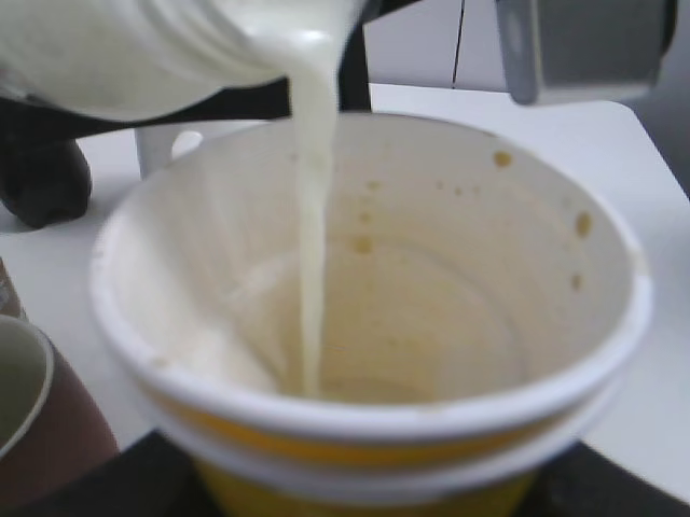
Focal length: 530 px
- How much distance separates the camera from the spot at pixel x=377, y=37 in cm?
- 67 cm
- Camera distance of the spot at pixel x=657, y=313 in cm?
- 32 cm
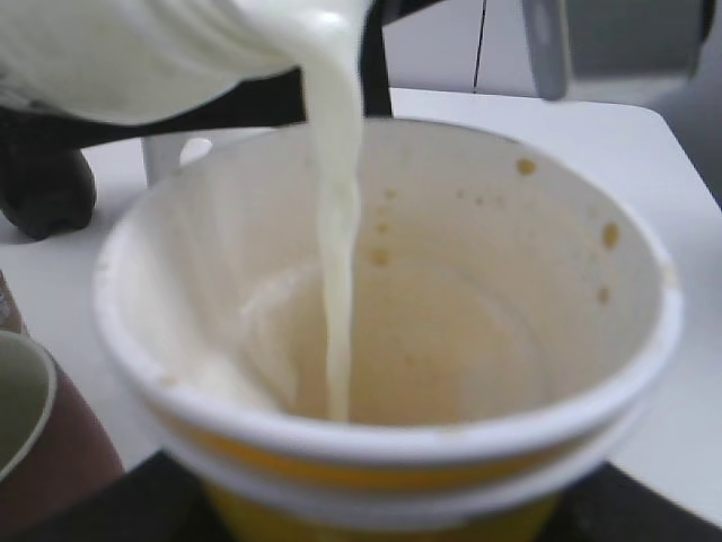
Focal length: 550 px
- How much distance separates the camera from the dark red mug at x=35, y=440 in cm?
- 15 cm
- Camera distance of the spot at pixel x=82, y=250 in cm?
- 36 cm
